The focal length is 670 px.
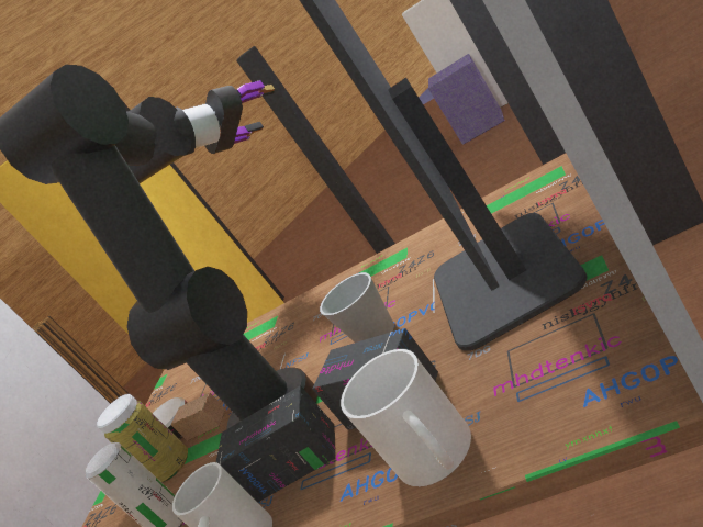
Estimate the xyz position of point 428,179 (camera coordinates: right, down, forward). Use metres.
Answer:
(0.062, -0.067, 0.536)

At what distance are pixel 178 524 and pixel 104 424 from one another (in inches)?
6.99

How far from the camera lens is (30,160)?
2.531 feet

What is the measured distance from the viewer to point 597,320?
69.5 centimetres

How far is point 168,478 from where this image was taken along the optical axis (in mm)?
958

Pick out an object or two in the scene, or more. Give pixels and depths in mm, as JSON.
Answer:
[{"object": "jar", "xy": [143, 437], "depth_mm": 933}, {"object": "can", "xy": [132, 486], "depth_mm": 813}, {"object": "box", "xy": [278, 445], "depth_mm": 759}, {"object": "cup", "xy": [359, 313], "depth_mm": 883}]

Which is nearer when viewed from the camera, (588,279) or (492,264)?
(588,279)

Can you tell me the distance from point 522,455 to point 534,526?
1.156 m

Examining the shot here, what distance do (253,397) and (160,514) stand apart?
180mm

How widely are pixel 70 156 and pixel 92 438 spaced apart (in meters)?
0.772

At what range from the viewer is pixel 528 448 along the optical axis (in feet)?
2.011

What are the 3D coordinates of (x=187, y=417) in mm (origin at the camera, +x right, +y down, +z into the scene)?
(-245, 230, 1001)

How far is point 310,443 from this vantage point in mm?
760

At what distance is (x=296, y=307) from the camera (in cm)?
118.2

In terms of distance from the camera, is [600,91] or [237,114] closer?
[237,114]

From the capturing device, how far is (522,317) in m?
0.759

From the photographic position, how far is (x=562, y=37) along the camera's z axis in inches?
74.83

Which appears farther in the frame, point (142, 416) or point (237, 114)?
point (237, 114)
